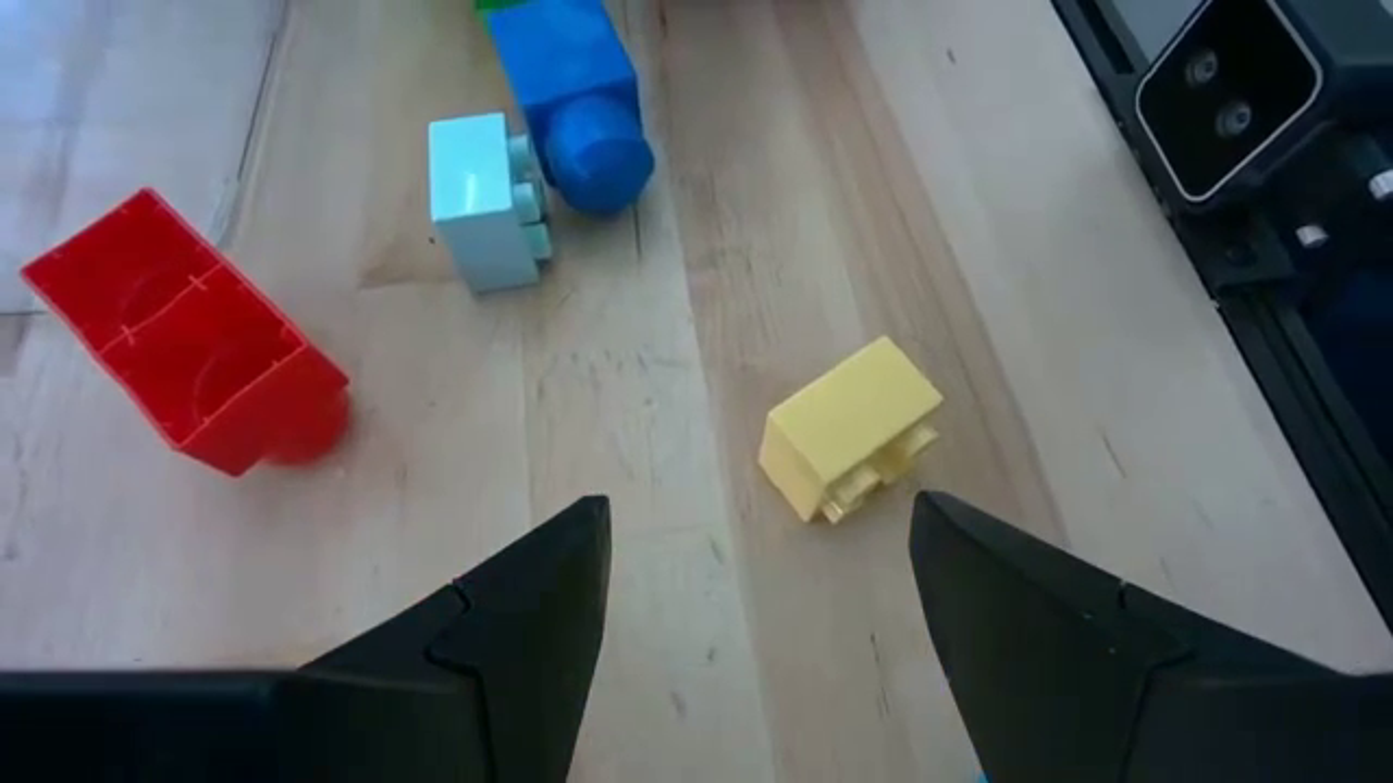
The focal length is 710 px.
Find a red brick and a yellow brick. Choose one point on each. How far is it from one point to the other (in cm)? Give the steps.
Red brick: pixel (188, 327), depth ≈ 14.9 cm
Yellow brick: pixel (847, 425), depth ≈ 14.1 cm
Difference in the image plane ≈ 14.1 cm
Depth difference = 14.9 − 14.1 = 0.8 cm
Straight-line distance = √(difference in the image plane² + depth difference²) = √(14.1² + 0.8²) = 14.1 cm
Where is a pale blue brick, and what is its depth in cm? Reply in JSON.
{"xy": [484, 196], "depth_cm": 16.6}
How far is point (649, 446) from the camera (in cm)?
17.3
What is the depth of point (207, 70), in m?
0.226
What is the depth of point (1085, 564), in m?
0.079
